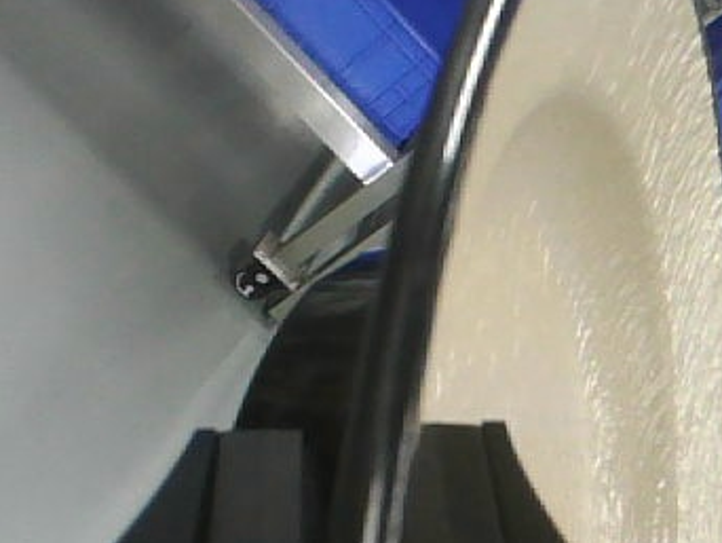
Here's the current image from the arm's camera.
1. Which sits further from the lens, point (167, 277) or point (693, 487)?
point (167, 277)
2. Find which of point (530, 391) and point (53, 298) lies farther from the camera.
point (53, 298)
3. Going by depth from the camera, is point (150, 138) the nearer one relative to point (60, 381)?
no
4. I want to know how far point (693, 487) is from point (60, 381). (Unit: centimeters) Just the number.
119
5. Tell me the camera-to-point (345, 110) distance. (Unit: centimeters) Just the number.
131
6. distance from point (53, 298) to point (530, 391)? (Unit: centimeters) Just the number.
128
